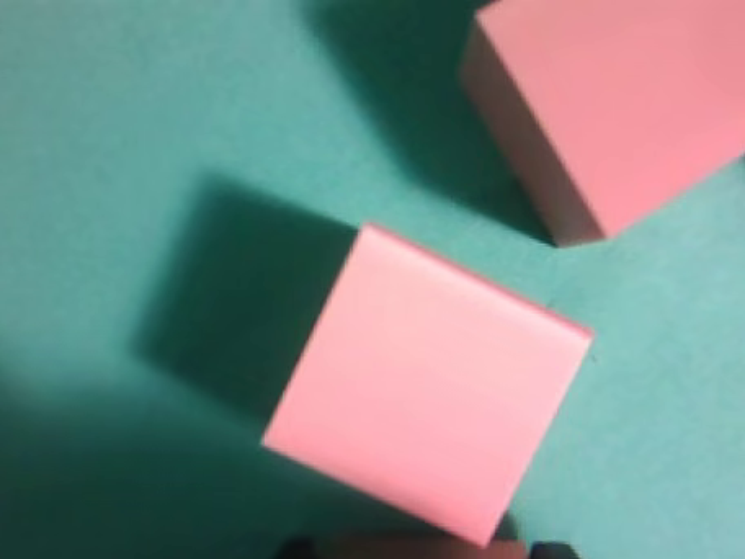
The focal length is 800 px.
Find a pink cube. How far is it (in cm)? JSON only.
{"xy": [430, 383], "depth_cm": 9.5}
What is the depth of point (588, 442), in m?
0.128
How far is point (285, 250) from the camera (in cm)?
12.3
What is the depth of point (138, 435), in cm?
12.5
